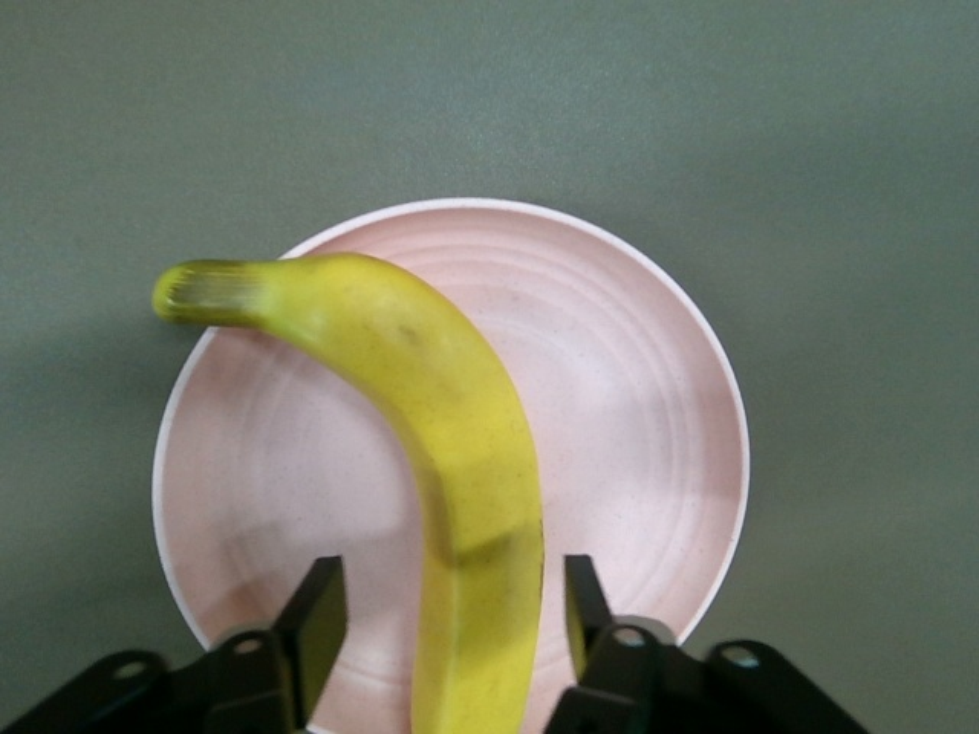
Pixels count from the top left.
**Question:** How much more must the gripper move forward for its fingers to be level with the pink plate near (280, 470)?
**Answer:** 3.6 cm

**Question:** How far from the tips of my gripper is the banana near (355, 312)?
**Answer:** 8.1 cm

**Question:** Which way should you move, and how far in each direction, so you point directly at the pink plate near (280, 470)?
**Answer:** left: 5.9 cm, then up: 2.2 cm

